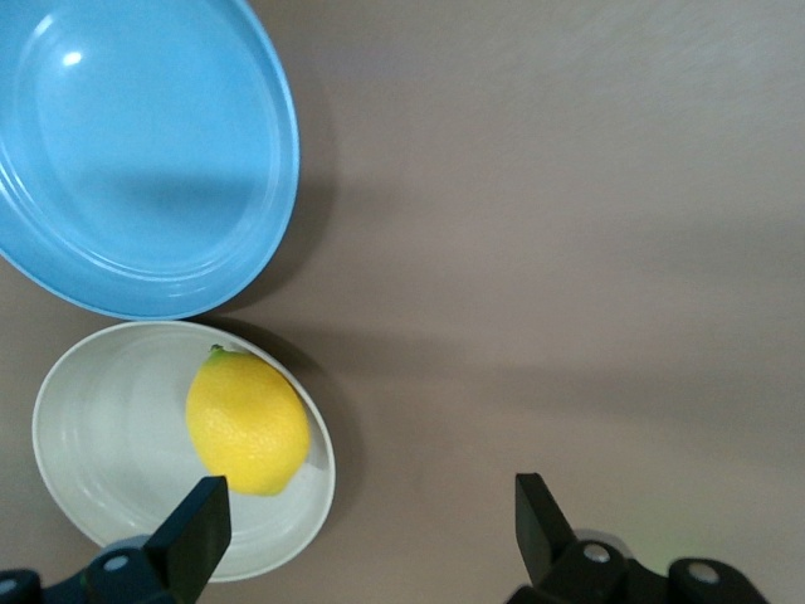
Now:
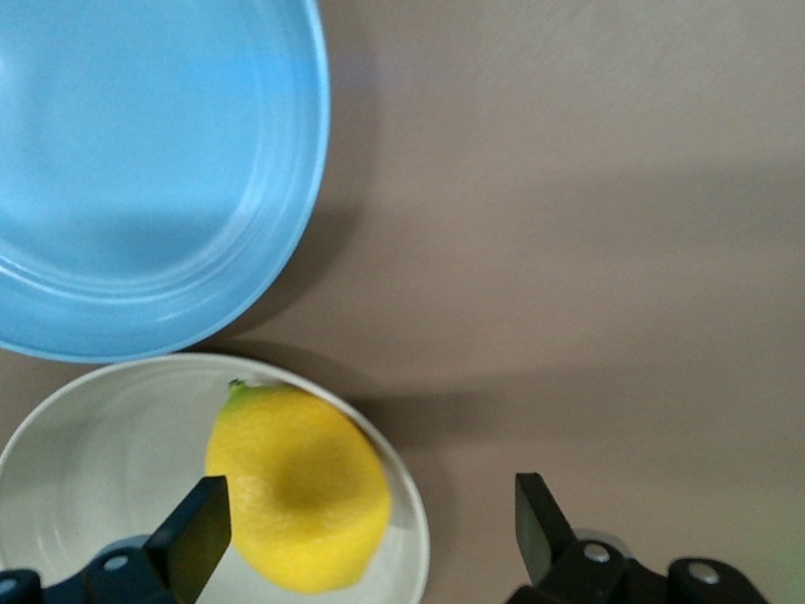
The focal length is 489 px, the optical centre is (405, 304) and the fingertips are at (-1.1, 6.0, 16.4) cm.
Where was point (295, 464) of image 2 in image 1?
[245, 406]
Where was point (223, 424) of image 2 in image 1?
[202, 373]
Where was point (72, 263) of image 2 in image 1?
[115, 245]
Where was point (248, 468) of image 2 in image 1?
[214, 403]
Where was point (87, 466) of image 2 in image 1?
[103, 391]
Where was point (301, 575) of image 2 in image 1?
[237, 478]
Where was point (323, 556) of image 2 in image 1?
[255, 469]
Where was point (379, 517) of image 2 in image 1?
[297, 452]
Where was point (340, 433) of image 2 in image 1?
[280, 391]
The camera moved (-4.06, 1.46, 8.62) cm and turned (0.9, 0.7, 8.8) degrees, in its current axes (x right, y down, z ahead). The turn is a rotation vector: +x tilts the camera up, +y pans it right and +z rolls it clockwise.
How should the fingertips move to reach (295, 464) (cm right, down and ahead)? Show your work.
In image 1: (245, 406)
Lens distortion: small
With the camera's turn undone = (245, 406) rotated by (-0.9, -0.7, -8.8) degrees = (256, 438)
Shift in x = 256 - 295 = -39 px
Pixels from centre = 256 - 405 = -149 px
Depth = (focal length * move right - pixels from centre * move ahead) / shift = (489 * (-4.06) - (-149) * 8.62) / (-39) = (-1985.34 - (-1284.38)) / (-39) = -700.96 / (-39) = 18.0 cm
Right of the camera = (x - centre x) * depth / focal length = (295 - 405) * 18.0 / 489 = -4.0 cm
Down from the camera = (y - centre y) * depth / focal length = (464 - 304) * 18.0 / 489 = 5.9 cm
Offset = (right, down, depth) - fingertips = (-4.0, 5.9, 18.0) - (-1.1, 6.0, 16.4) = (-2.9, -0.1, 1.6) cm
Between the fingers? no
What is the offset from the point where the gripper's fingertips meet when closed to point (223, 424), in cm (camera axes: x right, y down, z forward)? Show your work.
In image 1: (202, 373)
Lens distortion: small
With the camera's turn undone = (202, 373) rotated by (-0.9, -0.7, -8.8) degrees = (208, 412)
Shift in x = 208 - 223 = -15 px
Pixels from centre = 208 - 405 = -197 px
Depth = (focal length * move right - pixels from centre * move ahead) / shift = (489 * (-4.06) - (-197) * 8.62) / (-15) = (-1985.34 - (-1698.14)) / (-15) = -287.2 / (-15) = 19.1 cm
Right of the camera = (x - centre x) * depth / focal length = (223 - 405) * 19.1 / 489 = -7.1 cm
Down from the camera = (y - centre y) * depth / focal length = (424 - 304) * 19.1 / 489 = 4.7 cm
Offset = (right, down, depth) - fingertips = (-7.1, 4.7, 19.1) - (-1.1, 6.0, 16.4) = (-6.0, -1.3, 2.7) cm
Between the fingers? no
